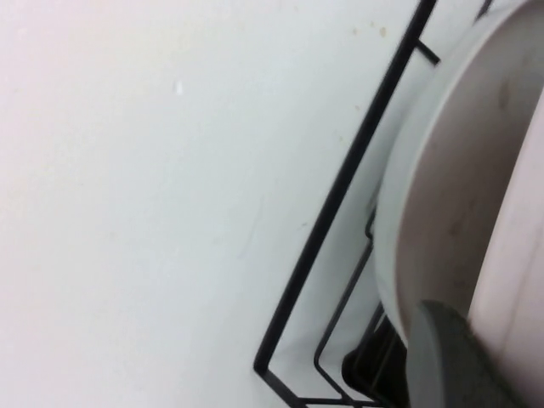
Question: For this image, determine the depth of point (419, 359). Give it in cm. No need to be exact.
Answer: approximately 11 cm

